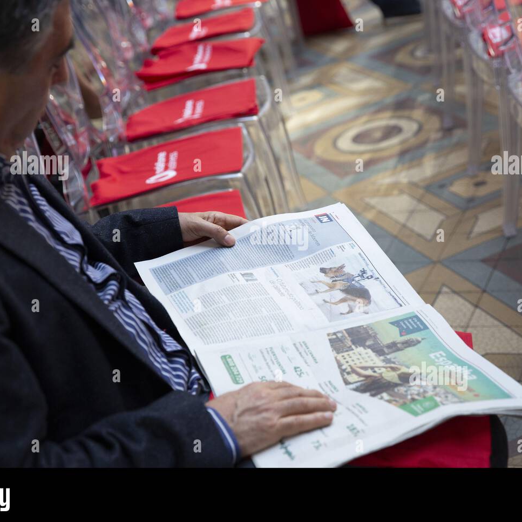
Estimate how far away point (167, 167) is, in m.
1.802
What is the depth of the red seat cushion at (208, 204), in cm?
158.6
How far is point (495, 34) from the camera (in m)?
2.161
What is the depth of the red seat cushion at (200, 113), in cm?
211.9
